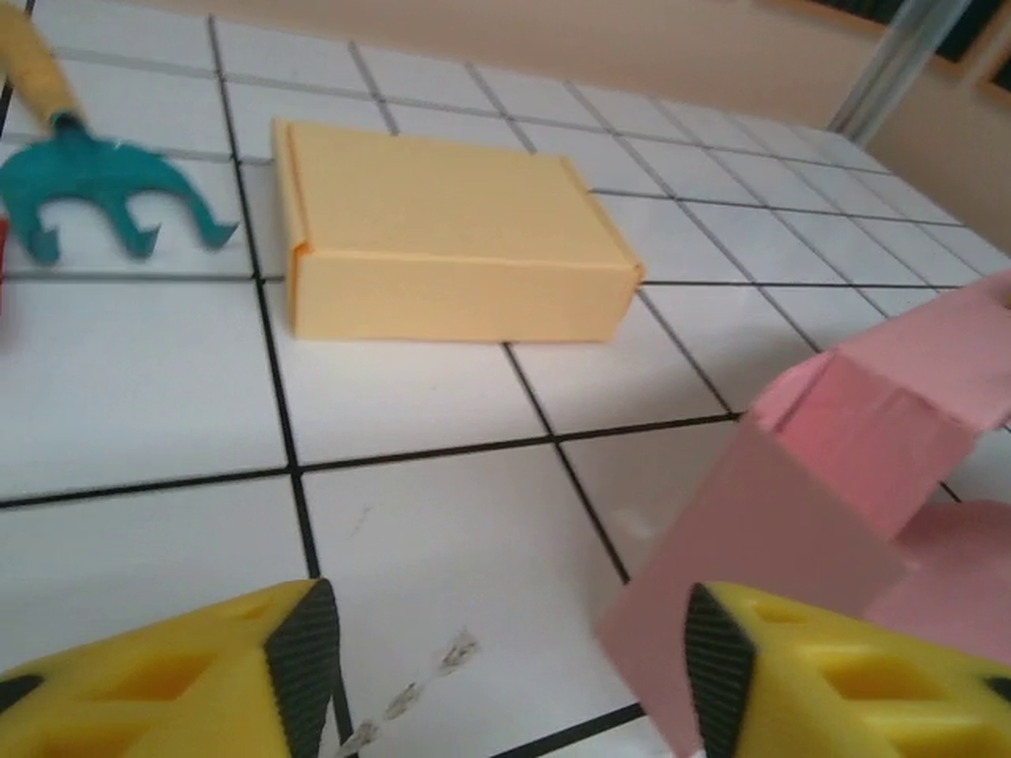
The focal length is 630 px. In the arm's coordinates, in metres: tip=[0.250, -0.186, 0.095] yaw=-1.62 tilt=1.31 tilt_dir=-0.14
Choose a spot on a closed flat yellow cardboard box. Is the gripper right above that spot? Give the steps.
Closed flat yellow cardboard box: pixel (451, 237)
Spot straight below the gripper: below the picture
Offset right in the picture ≈ -0.010 m
Offset up in the picture ≈ 0.180 m
Picture right, in the arm's axes = (cos(yaw), sin(yaw)) = (cos(-1.62), sin(-1.62)) = (-0.049, -0.999)
Picture up, in the arm's axes = (-sin(yaw), cos(yaw)) = (0.999, -0.049)
Move = offset right · picture right + offset up · picture up = -0.010 · (-0.049, -0.999) + 0.180 · (0.999, -0.049) = (0.180, 0.001) m
New position = tip + move = (0.250, -0.186) + (0.180, 0.001) = (0.430, -0.185) m
Length of the move = √(0.180² + 0.001²) = 0.180 m
Lined up (within 0.02 m)? 0.180 ≥ 0.02, so no
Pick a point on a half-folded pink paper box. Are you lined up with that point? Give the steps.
Half-folded pink paper box: pixel (855, 474)
Spot straight below the gripper: below the picture
Offset right in the picture ≈ 0.094 m
Offset up in the picture ≈ 0.055 m
Picture right, in the arm's axes = (cos(yaw), sin(yaw)) = (cos(-1.62), sin(-1.62)) = (-0.049, -0.999)
Picture up, in the arm's axes = (-sin(yaw), cos(yaw)) = (0.999, -0.049)
Move = offset right · picture right + offset up · picture up = 0.094 · (-0.049, -0.999) + 0.055 · (0.999, -0.049) = (0.050, -0.097) m
New position = tip + move = (0.250, -0.186) + (0.050, -0.097) = (0.300, -0.283) m
Length of the move = √(0.050² + (-0.097)²) = 0.109 m
Lined up (within 0.02 m)? 0.109 ≥ 0.02, so no
